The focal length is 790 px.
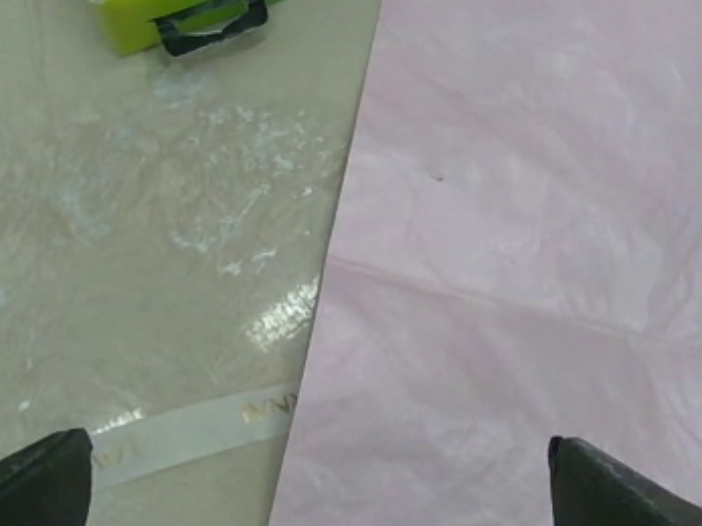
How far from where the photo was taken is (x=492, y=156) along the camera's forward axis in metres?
0.412

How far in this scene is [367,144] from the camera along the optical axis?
0.405 meters

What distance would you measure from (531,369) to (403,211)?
10.2cm

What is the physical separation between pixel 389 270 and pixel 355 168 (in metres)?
0.054

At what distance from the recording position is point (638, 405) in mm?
396

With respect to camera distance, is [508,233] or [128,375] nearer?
[128,375]

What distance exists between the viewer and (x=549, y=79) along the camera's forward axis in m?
0.426

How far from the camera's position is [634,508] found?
0.103 meters

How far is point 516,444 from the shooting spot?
0.382 meters

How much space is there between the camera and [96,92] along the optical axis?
1.295 ft

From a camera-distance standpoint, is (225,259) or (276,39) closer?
(225,259)

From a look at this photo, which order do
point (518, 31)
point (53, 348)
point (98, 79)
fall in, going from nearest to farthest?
point (53, 348)
point (98, 79)
point (518, 31)

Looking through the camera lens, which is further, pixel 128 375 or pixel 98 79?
pixel 98 79

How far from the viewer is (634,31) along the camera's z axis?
43.9cm

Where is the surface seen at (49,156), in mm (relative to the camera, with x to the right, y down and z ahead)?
(-145, -51, 385)

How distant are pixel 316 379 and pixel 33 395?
0.430 feet

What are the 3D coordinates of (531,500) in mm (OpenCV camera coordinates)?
(88, 117, 378)

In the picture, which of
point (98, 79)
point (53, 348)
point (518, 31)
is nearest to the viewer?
point (53, 348)

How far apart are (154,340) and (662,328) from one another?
0.844 feet

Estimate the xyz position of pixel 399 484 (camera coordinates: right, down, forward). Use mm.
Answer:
(23, 106, 371)

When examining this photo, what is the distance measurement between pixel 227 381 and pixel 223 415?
0.054 feet

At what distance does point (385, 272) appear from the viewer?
0.392m
